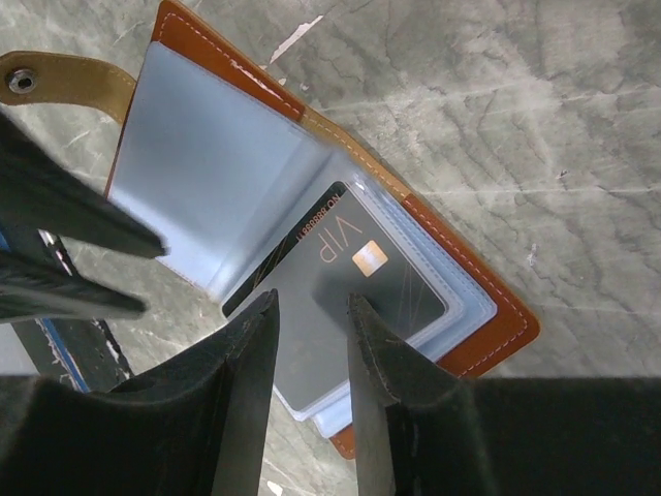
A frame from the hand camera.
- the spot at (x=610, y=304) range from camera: 12.4 cm
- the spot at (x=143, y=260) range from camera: 23.2 cm
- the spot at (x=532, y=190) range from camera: 12.5 cm
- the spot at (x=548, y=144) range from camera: 11.9 cm
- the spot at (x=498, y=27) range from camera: 11.6 cm
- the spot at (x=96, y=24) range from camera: 19.3 cm
